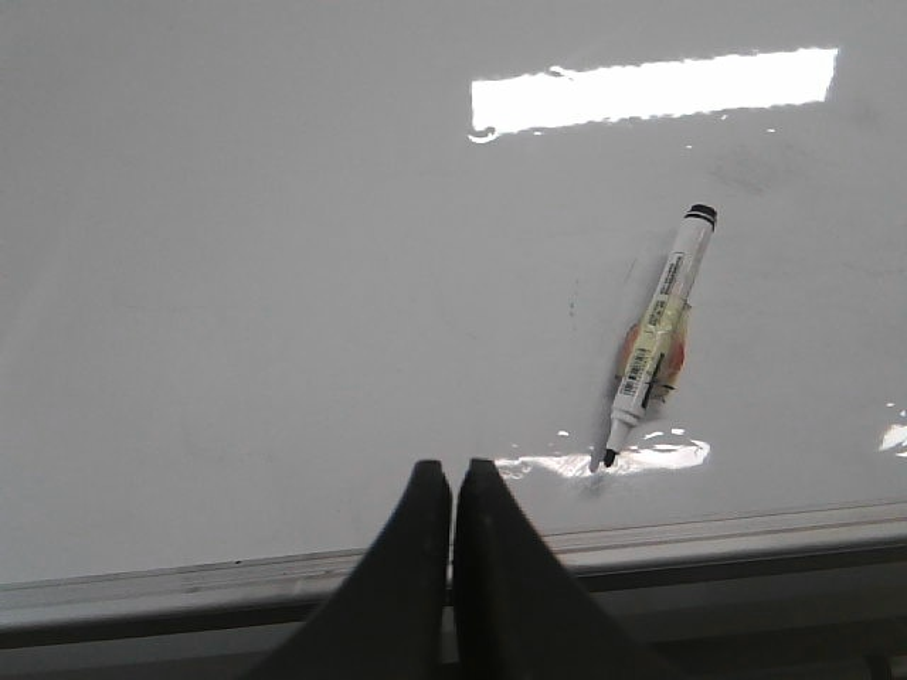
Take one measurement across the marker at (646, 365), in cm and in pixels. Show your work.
True size: about 13.2 cm
Endpoints: (616, 456), (700, 204)
Apparent size = sqrt((700 - 616)^2 + (456 - 204)^2) = 266 px
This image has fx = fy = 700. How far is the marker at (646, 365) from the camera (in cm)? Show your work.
Distance = focal length * true size / apparent size = 700 * 13.2 / 266 = 34.7 cm
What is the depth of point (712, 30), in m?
0.413
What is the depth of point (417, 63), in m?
0.403
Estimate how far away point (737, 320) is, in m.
0.359
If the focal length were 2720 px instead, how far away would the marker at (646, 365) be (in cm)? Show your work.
Distance = focal length * true size / apparent size = 2720 * 13.2 / 266 = 135.0 cm
